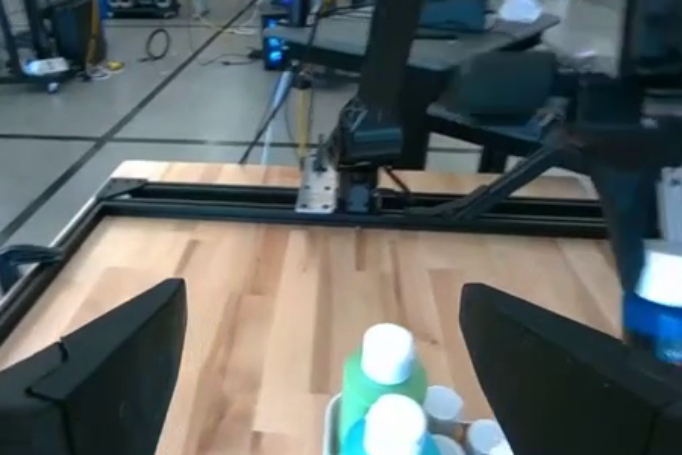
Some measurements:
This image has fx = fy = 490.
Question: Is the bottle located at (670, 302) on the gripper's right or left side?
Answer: right

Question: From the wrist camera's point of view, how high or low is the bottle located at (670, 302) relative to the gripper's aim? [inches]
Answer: down: 1.9

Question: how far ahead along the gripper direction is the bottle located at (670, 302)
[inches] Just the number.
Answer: 3.2

